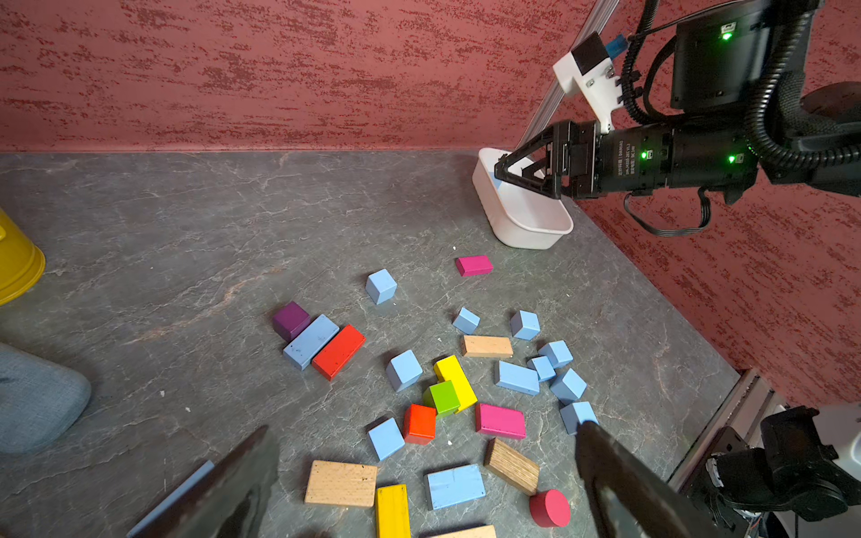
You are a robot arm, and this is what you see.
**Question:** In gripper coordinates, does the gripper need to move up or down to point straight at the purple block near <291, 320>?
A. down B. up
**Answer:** A

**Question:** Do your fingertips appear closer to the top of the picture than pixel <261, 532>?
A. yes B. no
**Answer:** A

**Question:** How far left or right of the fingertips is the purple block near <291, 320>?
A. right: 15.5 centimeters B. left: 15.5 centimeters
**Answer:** B

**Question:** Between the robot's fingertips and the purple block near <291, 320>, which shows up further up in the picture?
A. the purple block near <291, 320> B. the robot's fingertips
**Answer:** A

